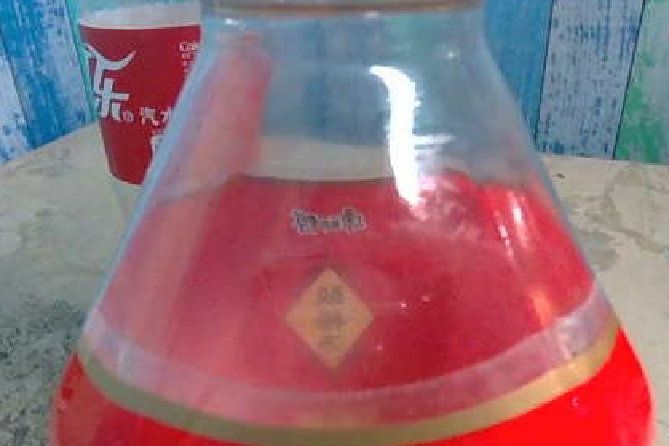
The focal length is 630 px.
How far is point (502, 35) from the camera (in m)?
0.626
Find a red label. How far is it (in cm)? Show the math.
Pixel: (141, 66)
Endpoints: (139, 29), (139, 184)
Size in the image = 184 - 29 = 155 px
Actual size ≈ 6.3 cm
Depth = focal length × actual size / size in the image = 630 × 6.3 / 155 = 25.6 cm
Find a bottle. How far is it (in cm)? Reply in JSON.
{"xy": [136, 13], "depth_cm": 23.0}
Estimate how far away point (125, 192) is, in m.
0.274
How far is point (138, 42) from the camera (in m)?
0.232
